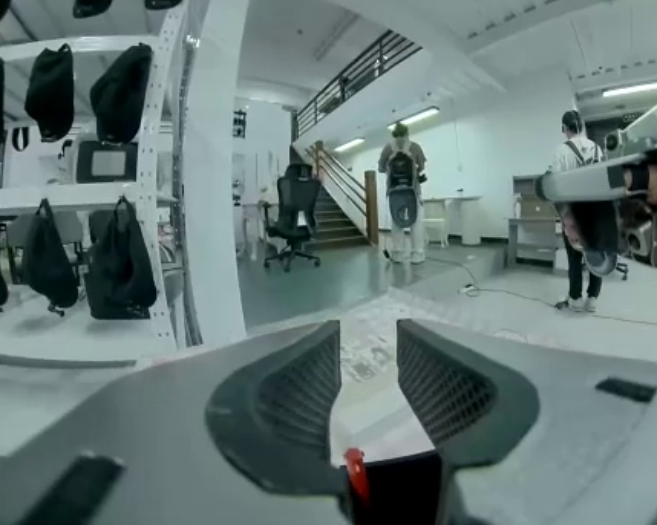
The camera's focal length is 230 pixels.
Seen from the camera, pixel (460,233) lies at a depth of 3.47 m.
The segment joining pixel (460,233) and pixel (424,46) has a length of 2.87 m.
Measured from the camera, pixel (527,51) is 1.42 m away.
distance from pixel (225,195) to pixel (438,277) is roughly 1.93 m
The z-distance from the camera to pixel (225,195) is 1.08 m.
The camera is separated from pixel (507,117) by 2.35 m.
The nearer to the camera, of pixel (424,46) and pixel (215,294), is pixel (215,294).
